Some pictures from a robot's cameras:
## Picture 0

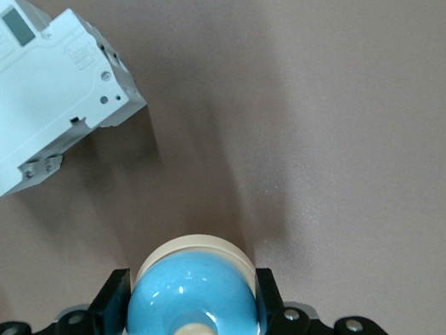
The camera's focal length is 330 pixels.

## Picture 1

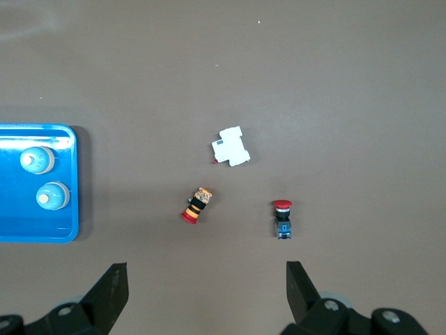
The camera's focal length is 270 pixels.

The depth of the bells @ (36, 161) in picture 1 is 22.7 inches.
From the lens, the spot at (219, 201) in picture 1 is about 23.8 inches away.
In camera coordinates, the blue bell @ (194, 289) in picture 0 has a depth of 5.2 inches.
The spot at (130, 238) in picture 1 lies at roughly 24.4 inches from the camera.
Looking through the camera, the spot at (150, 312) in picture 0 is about 5.2 inches away.
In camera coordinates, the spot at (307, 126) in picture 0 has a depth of 6.6 inches.
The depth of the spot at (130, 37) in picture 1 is 23.2 inches.
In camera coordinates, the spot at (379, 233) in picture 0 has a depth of 7.0 inches.
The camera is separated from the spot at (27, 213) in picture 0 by 6.7 inches.
